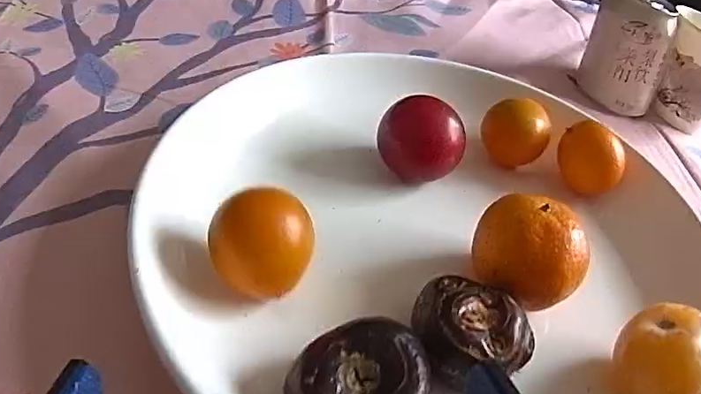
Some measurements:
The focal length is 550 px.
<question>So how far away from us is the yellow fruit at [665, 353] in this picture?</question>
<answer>Around 14.6 centimeters</answer>
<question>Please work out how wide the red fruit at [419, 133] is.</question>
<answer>Around 4.0 centimeters</answer>
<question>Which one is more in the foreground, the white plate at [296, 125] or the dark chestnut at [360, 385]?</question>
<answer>The dark chestnut</answer>
